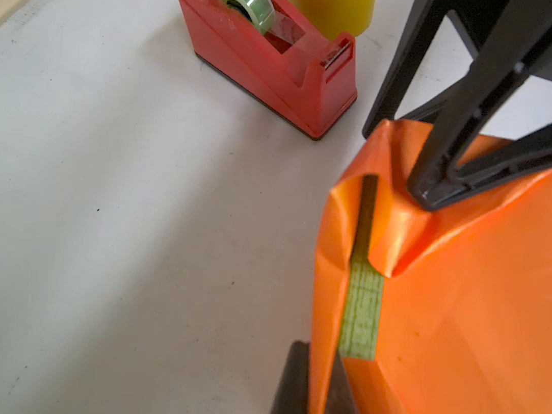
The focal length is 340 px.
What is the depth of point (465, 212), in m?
0.126
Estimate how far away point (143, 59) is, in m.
0.327
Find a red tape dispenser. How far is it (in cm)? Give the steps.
Location: (267, 47)
Opposite edges: (237, 83), (294, 6)
Apparent size = √((294 - 237)² + (83 - 6)²) = 96 px
Physical size ≈ 7.6 cm
Depth = focal length · physical size / apparent size = 340 · 7.6 / 96 = 26.9 cm
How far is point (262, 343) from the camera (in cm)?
21.4
